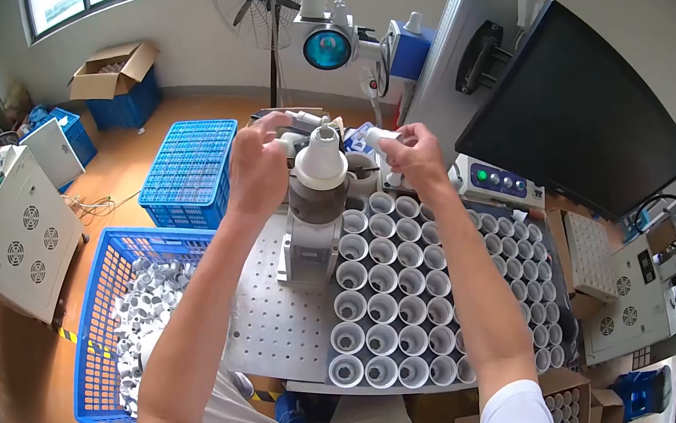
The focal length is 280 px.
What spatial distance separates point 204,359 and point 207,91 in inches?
98.15

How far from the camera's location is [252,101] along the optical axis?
2183mm

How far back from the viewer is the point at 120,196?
4.966 feet

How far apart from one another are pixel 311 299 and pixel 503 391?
1.205 feet

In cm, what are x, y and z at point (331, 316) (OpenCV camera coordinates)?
(-1.3, 19.1, 49.1)

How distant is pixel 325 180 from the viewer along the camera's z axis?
321 mm

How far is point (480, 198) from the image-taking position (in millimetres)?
728

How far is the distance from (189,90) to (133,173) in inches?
38.11

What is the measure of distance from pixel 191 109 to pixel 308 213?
241.7 cm

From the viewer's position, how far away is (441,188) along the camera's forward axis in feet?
1.143

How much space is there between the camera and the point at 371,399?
1.751 feet

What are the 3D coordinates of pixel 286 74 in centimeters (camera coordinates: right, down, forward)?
(-31.6, -84.7, 157.9)

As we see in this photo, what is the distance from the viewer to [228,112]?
228.1cm

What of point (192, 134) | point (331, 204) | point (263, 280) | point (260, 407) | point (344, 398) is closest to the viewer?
point (331, 204)

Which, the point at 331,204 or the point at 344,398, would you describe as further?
the point at 344,398

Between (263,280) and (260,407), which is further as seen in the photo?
(260,407)

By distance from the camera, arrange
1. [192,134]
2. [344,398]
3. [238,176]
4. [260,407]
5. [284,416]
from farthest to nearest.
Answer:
[192,134], [260,407], [284,416], [344,398], [238,176]

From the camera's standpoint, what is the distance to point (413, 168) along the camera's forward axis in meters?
0.359

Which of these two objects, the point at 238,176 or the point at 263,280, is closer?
the point at 238,176

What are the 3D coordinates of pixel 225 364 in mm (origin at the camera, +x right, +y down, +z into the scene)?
(-199, 262, 414)

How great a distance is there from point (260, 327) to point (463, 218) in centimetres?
37.9

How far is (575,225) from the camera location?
1365 millimetres

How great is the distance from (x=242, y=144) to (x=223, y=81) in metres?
2.285
